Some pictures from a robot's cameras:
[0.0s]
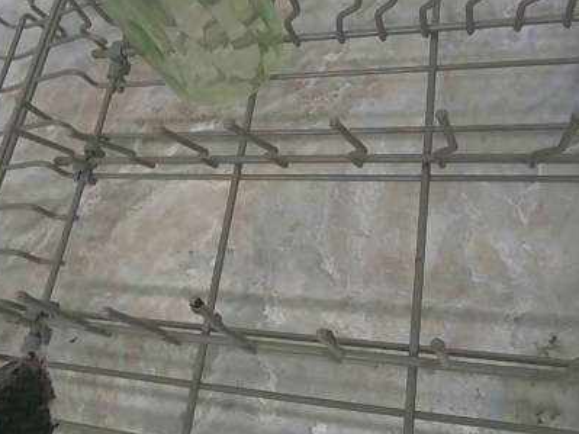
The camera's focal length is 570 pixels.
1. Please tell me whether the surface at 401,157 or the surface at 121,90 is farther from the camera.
the surface at 121,90
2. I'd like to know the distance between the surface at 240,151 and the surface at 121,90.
4.7 inches
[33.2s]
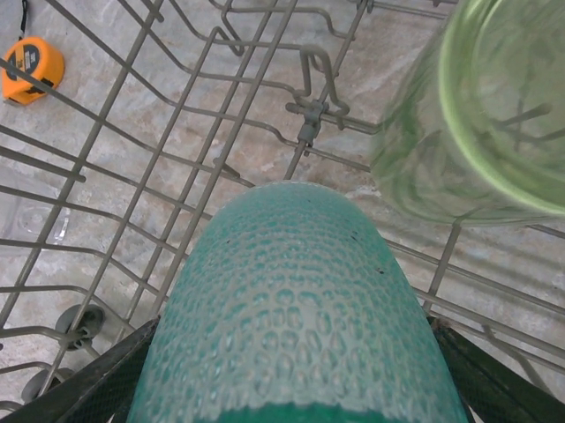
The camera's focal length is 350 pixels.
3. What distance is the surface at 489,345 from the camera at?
2.9 inches
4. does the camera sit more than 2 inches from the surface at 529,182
yep
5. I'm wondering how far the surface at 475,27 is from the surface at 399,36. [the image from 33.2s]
9.0 inches
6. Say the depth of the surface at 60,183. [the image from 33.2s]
12.6 inches
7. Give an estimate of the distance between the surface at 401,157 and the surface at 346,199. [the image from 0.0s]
1.6 inches
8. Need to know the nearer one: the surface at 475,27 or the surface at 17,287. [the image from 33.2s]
the surface at 475,27
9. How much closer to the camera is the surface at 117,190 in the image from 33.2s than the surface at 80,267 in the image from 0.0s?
3.2 inches
